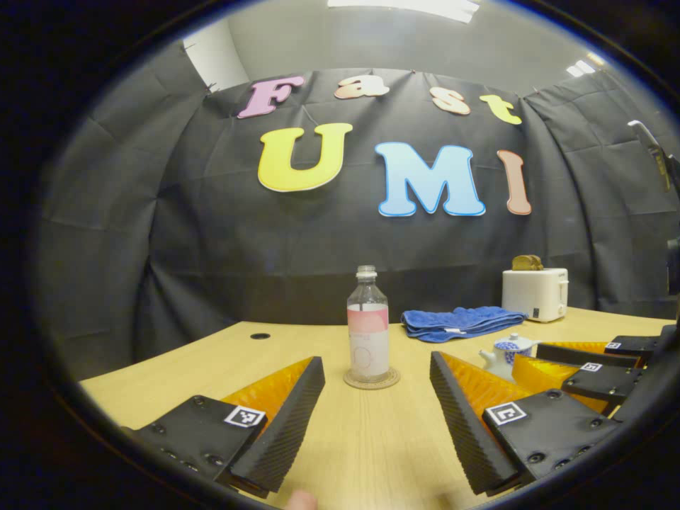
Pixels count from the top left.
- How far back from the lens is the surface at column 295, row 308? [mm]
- The surface at column 295, row 308 sits about 693 mm away.
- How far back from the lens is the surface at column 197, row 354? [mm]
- The surface at column 197, row 354 sits about 418 mm away.
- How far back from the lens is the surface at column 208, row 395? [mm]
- The surface at column 208, row 395 sits about 251 mm away.
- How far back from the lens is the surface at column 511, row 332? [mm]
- The surface at column 511, row 332 sits about 440 mm away.
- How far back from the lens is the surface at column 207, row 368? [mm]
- The surface at column 207, row 368 sits about 355 mm away.
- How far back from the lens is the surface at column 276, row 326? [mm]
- The surface at column 276, row 326 sits about 685 mm away.
